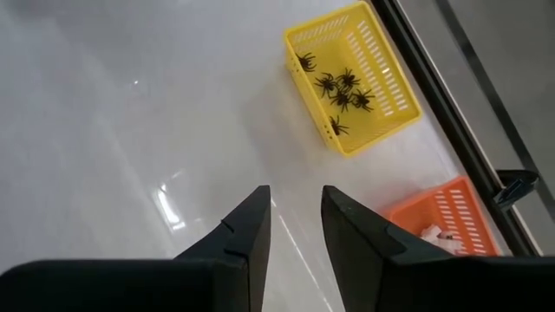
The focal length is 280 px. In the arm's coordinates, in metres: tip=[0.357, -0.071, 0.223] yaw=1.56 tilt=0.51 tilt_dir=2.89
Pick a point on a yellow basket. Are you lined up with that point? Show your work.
Yellow basket: pixel (360, 74)
Where the gripper would land: (259, 198)
Gap right in the image ~ 0.128 m
Gap up in the image ~ 0.161 m
Image right, in the arm's axes = (cos(yaw), sin(yaw)) = (cos(1.56), sin(1.56)) = (0.011, 1.000)
Image up, in the arm's axes = (-sin(yaw), cos(yaw)) = (-1.000, 0.011)
Move = gap right * image right + gap up * image up = 0.128 * (0.011, 1.000) + 0.161 * (-1.000, 0.011) = (-0.160, 0.130) m
Goal = tip + move = (0.357, -0.071) + (-0.160, 0.130) = (0.197, 0.059) m
Distance to move = sqrt((-0.160)**2 + 0.130**2) = 0.206 m
Lined up (within 0.02 m)? 0.206 >= 0.02, so no
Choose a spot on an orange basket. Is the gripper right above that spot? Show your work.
Orange basket: pixel (442, 220)
Where the gripper would land: (259, 198)
Gap right in the image ~ 0.240 m
Gap up in the image ~ -0.028 m
Image right, in the arm's axes = (cos(yaw), sin(yaw)) = (cos(1.56), sin(1.56)) = (0.011, 1.000)
Image up, in the arm's axes = (-sin(yaw), cos(yaw)) = (-1.000, 0.011)
Move = gap right * image right + gap up * image up = 0.240 * (0.011, 1.000) + (-0.028) * (-1.000, 0.011) = (0.031, 0.240) m
Goal = tip + move = (0.357, -0.071) + (0.031, 0.240) = (0.388, 0.169) m
Distance to move = sqrt(0.031**2 + 0.240**2) = 0.242 m
Lined up (within 0.02 m)? 0.242 >= 0.02, so no
